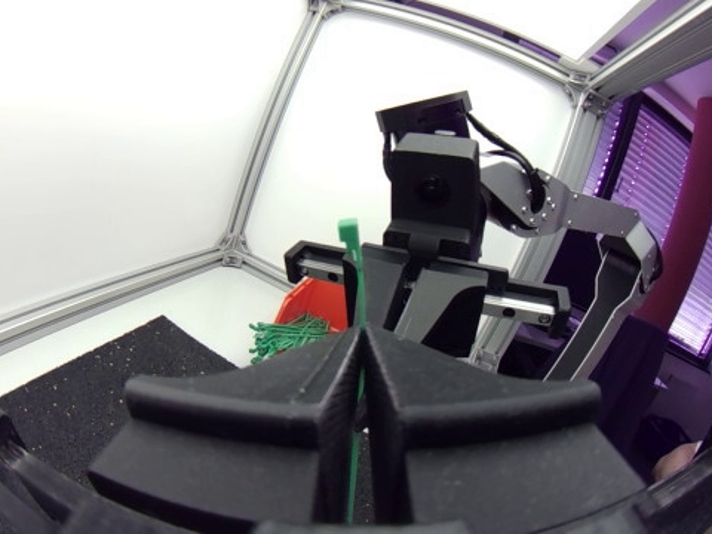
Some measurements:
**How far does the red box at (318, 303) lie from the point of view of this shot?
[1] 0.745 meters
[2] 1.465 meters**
[1]

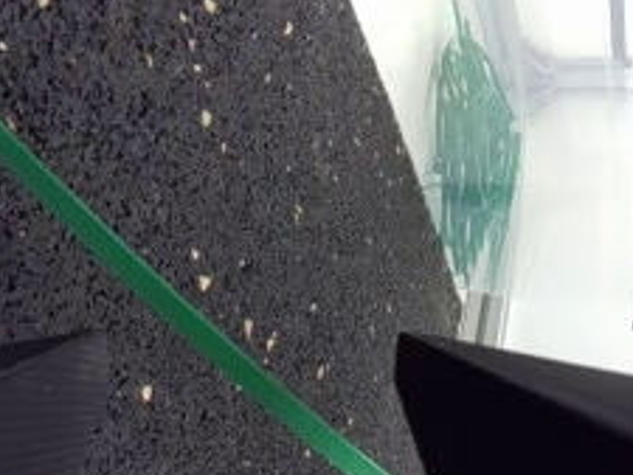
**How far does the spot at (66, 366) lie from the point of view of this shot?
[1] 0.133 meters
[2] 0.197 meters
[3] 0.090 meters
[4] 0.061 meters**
[3]

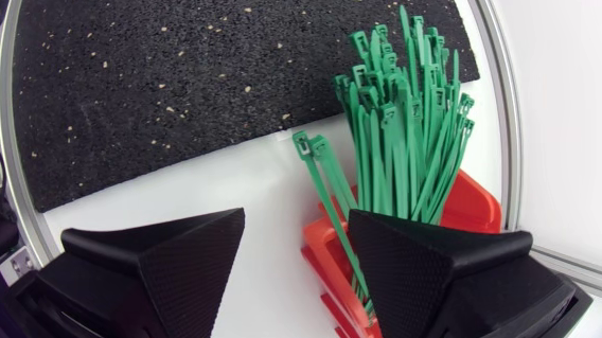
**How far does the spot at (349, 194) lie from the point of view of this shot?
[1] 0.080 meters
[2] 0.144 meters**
[2]

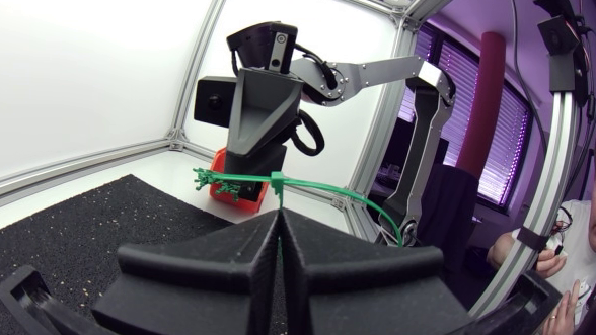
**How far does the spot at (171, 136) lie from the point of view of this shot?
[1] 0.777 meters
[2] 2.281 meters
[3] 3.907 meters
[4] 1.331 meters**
[1]

